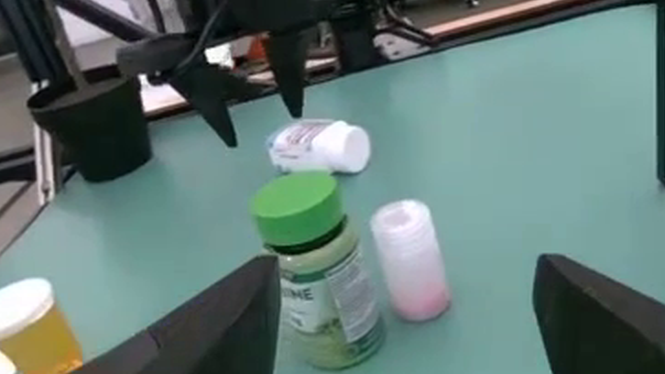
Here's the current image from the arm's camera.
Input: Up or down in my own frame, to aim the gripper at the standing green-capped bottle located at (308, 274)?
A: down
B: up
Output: A: down
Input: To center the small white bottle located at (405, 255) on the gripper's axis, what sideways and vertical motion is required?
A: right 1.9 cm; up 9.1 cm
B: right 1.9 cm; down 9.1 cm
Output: B: right 1.9 cm; down 9.1 cm
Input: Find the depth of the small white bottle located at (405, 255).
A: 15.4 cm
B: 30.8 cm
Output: B: 30.8 cm
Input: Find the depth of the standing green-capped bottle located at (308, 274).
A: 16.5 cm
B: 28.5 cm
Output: B: 28.5 cm
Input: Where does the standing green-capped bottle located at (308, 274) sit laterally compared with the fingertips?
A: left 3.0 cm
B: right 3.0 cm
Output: A: left 3.0 cm
